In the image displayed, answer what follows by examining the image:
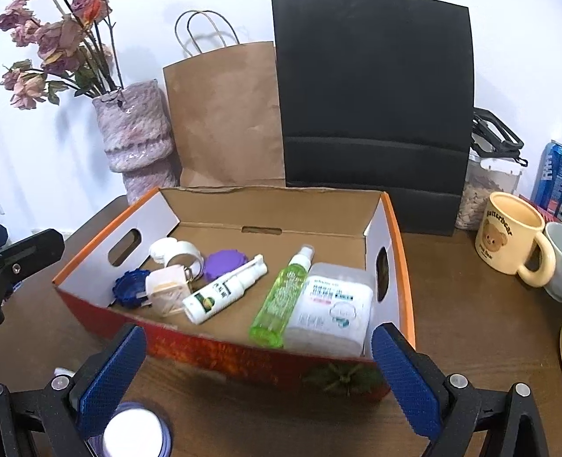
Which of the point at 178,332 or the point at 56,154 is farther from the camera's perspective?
the point at 56,154

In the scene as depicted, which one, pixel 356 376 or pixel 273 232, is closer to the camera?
pixel 356 376

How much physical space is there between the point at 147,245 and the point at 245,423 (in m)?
0.269

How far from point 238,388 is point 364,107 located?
0.326m

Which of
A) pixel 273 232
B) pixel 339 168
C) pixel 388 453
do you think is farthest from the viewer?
pixel 273 232

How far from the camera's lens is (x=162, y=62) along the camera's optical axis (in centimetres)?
40.2

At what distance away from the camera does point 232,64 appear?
342mm

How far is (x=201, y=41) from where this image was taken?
373 millimetres

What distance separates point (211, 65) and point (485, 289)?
483 mm

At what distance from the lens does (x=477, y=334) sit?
204 mm

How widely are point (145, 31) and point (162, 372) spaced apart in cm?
55.6

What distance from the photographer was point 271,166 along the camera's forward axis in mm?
402

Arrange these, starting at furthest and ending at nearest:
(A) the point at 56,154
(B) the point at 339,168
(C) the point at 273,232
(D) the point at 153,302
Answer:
1. (A) the point at 56,154
2. (C) the point at 273,232
3. (B) the point at 339,168
4. (D) the point at 153,302

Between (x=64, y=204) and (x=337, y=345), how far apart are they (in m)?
0.916

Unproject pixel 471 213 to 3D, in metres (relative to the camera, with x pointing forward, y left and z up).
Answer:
(0.333, -0.287, 0.027)

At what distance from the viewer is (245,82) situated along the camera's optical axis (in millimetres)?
353

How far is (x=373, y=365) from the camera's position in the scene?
0.452 ft

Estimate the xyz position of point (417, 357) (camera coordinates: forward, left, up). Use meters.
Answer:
(0.077, -0.048, -0.043)

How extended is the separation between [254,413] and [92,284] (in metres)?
0.224

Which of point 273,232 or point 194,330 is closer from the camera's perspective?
point 194,330

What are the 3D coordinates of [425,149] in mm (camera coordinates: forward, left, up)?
(300, -185, 102)

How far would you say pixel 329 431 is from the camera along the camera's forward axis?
0.155 m

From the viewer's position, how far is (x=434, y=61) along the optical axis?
23.9cm
